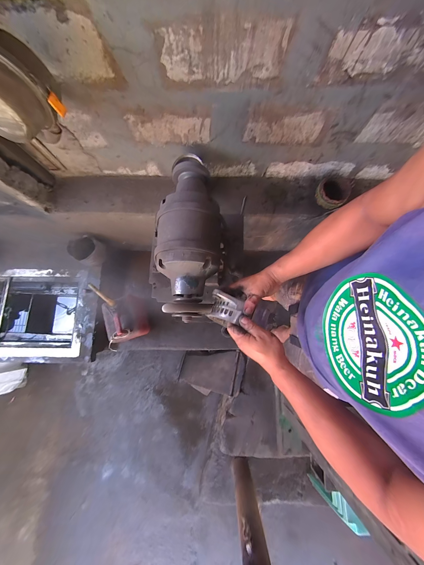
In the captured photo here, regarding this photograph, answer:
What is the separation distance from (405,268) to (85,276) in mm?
1519

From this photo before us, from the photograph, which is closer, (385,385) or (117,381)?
(385,385)

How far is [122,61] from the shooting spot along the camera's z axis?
0.570m

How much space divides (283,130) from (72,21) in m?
0.673

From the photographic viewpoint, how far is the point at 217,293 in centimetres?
50.4

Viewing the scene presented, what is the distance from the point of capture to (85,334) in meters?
1.329

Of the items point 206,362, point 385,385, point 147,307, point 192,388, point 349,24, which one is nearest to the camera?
point 385,385

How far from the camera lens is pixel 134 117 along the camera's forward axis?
29.03 inches

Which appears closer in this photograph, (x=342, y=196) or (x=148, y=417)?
(x=342, y=196)

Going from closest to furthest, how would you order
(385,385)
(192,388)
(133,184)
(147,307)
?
(385,385)
(133,184)
(147,307)
(192,388)

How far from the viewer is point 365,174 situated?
41.72 inches

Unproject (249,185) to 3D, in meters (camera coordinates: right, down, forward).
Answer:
(0.186, -0.477, 1.042)

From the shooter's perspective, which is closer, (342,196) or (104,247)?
(342,196)

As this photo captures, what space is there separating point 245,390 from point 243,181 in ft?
4.066

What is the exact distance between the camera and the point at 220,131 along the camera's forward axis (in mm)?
794

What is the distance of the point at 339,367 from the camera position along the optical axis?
0.333 m

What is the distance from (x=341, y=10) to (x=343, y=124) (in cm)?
36.3

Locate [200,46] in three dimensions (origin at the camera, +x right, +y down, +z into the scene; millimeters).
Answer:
(-30, -605, 544)

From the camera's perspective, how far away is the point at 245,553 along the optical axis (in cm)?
108.2

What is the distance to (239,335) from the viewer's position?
1.529 feet

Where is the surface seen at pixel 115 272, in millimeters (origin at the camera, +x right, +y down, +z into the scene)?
(-657, -69, 1448)

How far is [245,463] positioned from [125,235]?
195.5 cm

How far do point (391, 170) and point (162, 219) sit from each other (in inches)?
46.85
